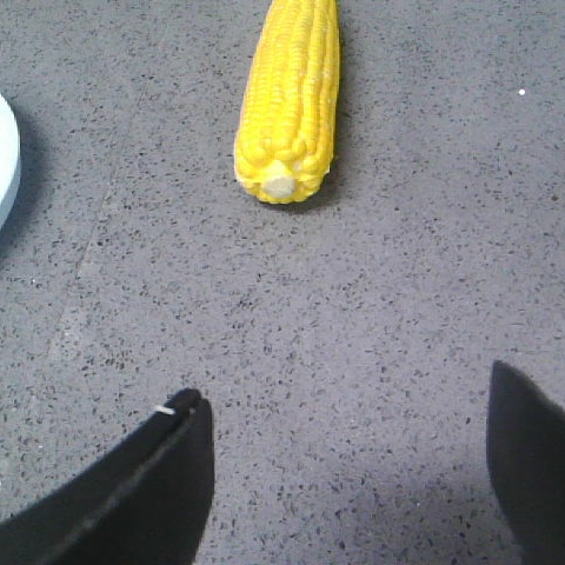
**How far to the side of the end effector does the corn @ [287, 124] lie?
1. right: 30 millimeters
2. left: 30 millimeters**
2.

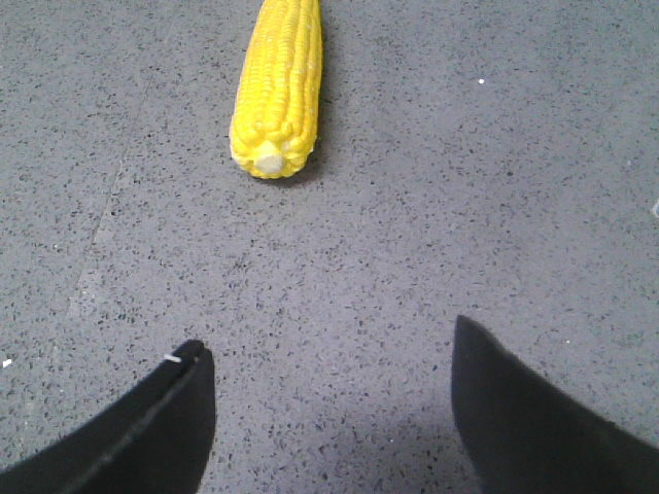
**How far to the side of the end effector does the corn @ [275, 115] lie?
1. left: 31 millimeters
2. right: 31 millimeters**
1.

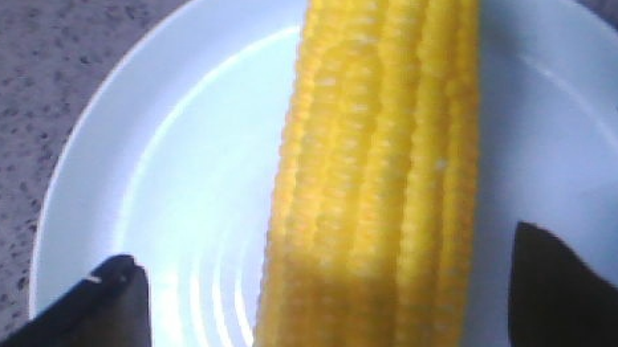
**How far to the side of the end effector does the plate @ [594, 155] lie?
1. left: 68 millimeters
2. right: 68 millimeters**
2.

